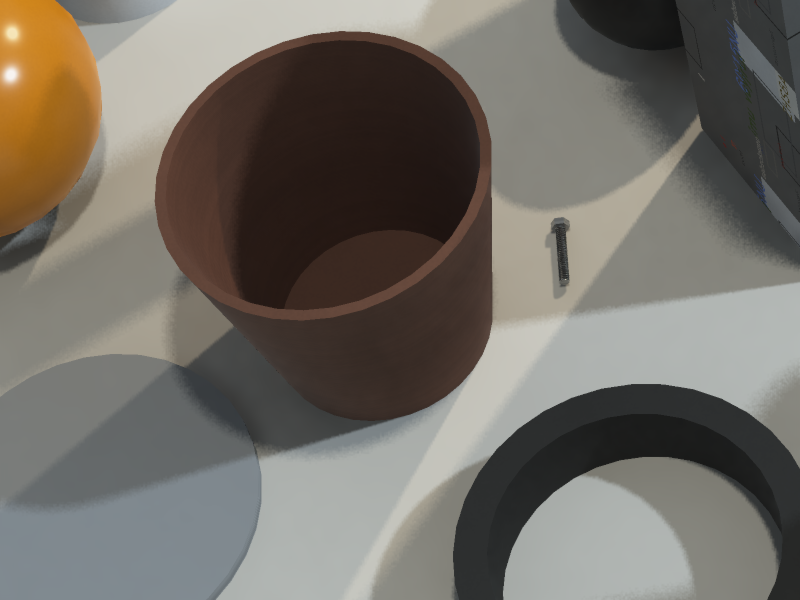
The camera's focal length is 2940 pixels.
the cup @ x=340, y=217 distance from the spot at x=325, y=263 (inches) = 0.6
the bolt @ x=561, y=244 z-depth (inches) = 32.6
the cup @ x=340, y=217 depth (from camera) (inches) = 32.9
distance the spot at x=787, y=501 to the bolt @ x=561, y=244 (inches) = 4.6
spatial distance the spot at x=341, y=535 to the spot at x=731, y=95 (inches) = 6.3
distance camera to the spot at x=787, y=501 (inches) = 29.5
the spot at x=477, y=324 camera distance (inches) = 31.5
